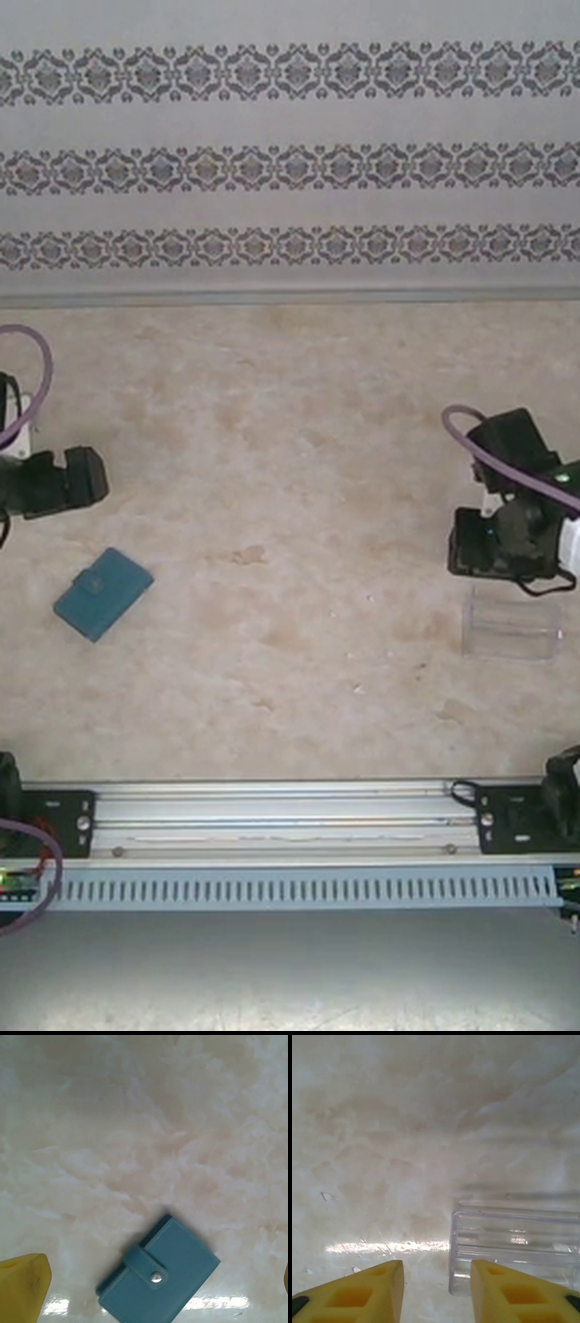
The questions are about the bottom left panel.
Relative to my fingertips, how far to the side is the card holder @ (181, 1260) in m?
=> 0.013 m to the right
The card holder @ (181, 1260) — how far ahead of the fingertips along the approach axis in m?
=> 0.100 m
